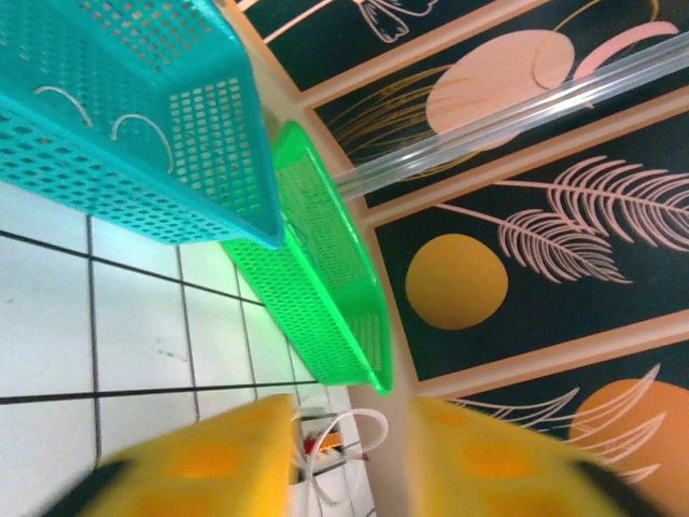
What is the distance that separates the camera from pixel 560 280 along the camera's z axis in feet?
2.349

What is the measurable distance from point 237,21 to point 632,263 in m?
0.684

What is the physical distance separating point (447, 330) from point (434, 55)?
1.480 ft

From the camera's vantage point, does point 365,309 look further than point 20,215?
Yes

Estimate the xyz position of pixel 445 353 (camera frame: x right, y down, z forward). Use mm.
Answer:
(182, 164, 753)

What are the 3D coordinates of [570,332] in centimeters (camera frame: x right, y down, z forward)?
(37.3, 11.7, 69.3)

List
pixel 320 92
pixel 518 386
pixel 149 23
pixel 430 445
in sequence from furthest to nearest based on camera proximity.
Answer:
pixel 518 386 > pixel 320 92 > pixel 149 23 > pixel 430 445

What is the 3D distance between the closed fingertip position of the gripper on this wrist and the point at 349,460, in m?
0.596

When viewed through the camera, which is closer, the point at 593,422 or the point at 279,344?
the point at 279,344

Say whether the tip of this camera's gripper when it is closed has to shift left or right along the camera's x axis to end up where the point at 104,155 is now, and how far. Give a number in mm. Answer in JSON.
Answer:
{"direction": "left", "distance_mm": 122}

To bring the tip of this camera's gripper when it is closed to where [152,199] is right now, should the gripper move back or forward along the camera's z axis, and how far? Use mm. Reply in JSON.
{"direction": "forward", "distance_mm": 196}

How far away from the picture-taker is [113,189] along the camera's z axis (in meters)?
0.274

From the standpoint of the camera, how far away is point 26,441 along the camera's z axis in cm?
23.2

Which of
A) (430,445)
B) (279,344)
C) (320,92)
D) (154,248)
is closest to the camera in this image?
(430,445)

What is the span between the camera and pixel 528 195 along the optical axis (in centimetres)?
76.7

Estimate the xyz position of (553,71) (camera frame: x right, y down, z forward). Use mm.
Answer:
(359, -322, 717)

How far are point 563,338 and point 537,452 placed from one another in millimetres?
716

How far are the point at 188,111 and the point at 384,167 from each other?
0.470 meters

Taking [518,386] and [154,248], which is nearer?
[154,248]

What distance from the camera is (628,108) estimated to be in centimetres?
74.1

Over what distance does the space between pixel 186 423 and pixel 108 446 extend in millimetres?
77

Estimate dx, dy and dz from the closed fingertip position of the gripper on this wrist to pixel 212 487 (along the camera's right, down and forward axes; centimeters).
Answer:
(-1.9, -0.3, -3.5)

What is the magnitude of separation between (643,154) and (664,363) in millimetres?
346

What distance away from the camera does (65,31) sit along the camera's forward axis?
1.181ft

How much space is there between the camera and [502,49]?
0.640 metres

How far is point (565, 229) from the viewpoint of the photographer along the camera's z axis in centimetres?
73.1

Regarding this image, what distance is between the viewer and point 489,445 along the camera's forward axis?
7.1cm
